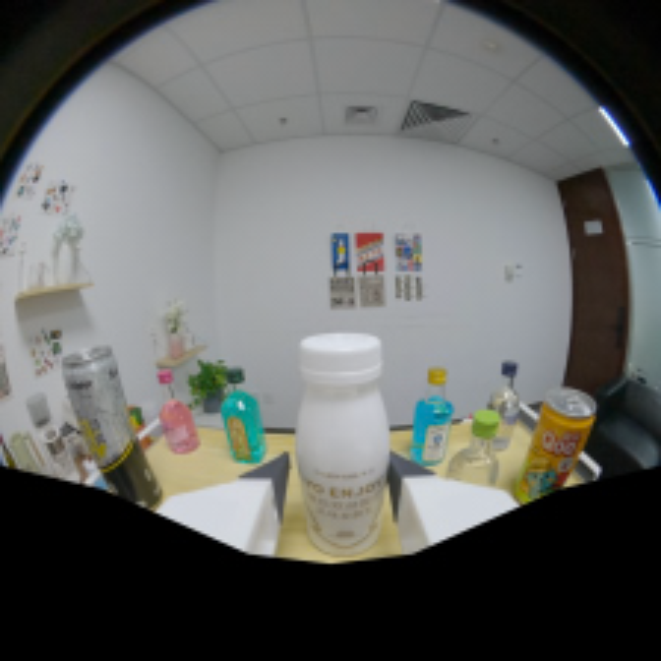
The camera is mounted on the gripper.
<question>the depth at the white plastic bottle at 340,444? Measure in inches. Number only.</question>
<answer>4</answer>
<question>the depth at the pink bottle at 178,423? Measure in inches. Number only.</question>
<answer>9</answer>
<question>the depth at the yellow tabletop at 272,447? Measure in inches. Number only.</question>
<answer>11</answer>
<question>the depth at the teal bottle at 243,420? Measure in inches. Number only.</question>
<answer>9</answer>
